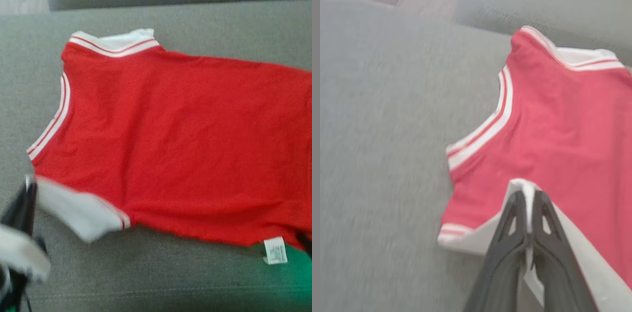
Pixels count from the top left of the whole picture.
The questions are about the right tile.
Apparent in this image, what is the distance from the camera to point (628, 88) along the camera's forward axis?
13.18 inches

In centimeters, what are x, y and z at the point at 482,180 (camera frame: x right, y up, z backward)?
(0.6, -2.0, -22.1)

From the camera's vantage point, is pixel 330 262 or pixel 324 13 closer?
pixel 330 262

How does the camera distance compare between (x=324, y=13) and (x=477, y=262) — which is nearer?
(x=477, y=262)

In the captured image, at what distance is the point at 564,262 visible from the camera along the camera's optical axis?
0.223ft

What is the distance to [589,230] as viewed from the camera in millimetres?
197

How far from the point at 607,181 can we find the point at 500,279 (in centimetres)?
19.3

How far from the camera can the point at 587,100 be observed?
29.9 centimetres

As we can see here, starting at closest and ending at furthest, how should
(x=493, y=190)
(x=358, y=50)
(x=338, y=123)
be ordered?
(x=493, y=190), (x=338, y=123), (x=358, y=50)

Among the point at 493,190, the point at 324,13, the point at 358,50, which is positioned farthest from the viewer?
the point at 324,13

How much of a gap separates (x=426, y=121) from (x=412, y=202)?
84 mm

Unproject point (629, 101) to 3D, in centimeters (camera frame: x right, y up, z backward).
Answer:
(19.2, 7.0, -31.8)

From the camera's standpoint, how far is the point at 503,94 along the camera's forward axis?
297 mm

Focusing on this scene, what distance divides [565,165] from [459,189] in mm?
94

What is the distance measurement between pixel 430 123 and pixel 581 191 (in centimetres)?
14.8

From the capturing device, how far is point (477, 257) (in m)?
0.189

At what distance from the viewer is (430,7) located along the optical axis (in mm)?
1237

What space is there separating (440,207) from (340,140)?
10.0 centimetres

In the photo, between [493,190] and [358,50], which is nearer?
[493,190]

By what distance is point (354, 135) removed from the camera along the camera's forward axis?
0.244m

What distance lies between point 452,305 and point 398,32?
0.317 meters

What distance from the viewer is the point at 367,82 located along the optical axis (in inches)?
11.36

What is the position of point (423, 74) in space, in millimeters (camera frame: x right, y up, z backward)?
(-53, 86, -307)
